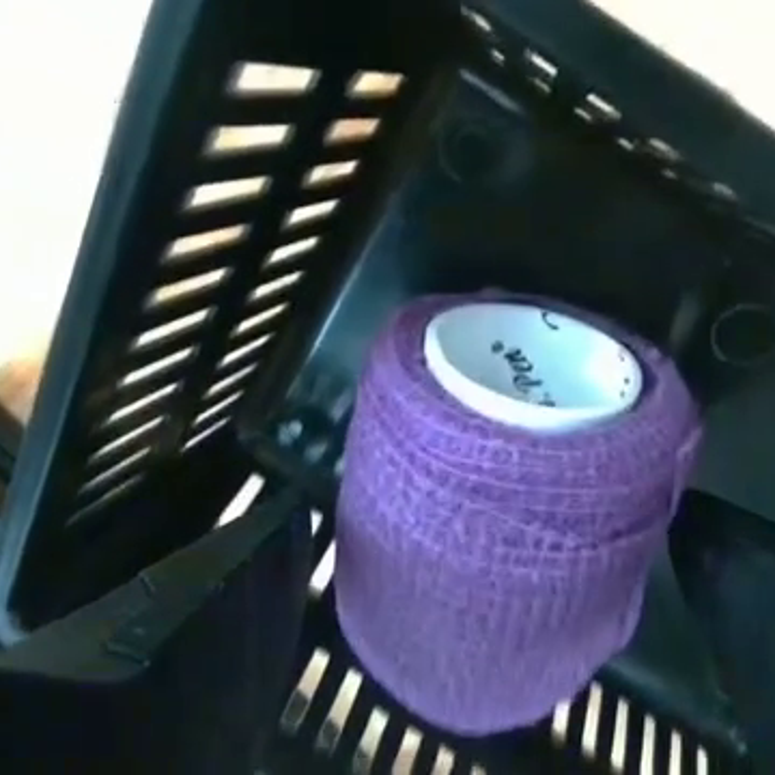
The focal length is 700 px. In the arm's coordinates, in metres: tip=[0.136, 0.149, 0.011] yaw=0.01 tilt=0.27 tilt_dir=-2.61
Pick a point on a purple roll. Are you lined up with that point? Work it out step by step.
Purple roll: pixel (513, 513)
Going straight down, the gripper lands at: (496, 516)
Offset right in the image ~ 0.005 m
Offset up in the image ~ 0.017 m
Image right, in the arm's axes = (cos(yaw), sin(yaw)) = (cos(0.01), sin(0.01)) = (1.000, 0.010)
Image up, in the arm's axes = (-sin(yaw), cos(yaw)) = (-0.010, 1.000)
Move = offset right * image right + offset up * image up = 0.005 * (1.000, 0.010) + 0.017 * (-0.010, 1.000) = (0.005, 0.017) m
New position = tip + move = (0.136, 0.149) + (0.005, 0.017) = (0.141, 0.166) m
Distance to move = sqrt(0.005**2 + 0.017**2) = 0.018 m
Lined up (within 0.02 m)? 0.018 < 0.02, so yes
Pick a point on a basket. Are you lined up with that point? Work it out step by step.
Basket: pixel (233, 259)
Going straight down, the gripper lands at: (496, 516)
Offset right in the image ~ -0.036 m
Offset up in the image ~ 0.041 m
Image right, in the arm's axes = (cos(yaw), sin(yaw)) = (cos(0.01), sin(0.01)) = (1.000, 0.010)
Image up, in the arm's axes = (-sin(yaw), cos(yaw)) = (-0.010, 1.000)
Move = offset right * image right + offset up * image up = -0.036 * (1.000, 0.010) + 0.041 * (-0.010, 1.000) = (-0.036, 0.041) m
New position = tip + move = (0.136, 0.149) + (-0.036, 0.041) = (0.100, 0.190) m
Distance to move = sqrt((-0.036)**2 + 0.041**2) = 0.055 m
Lined up (within 0.02 m)? 0.055 >= 0.02, so no
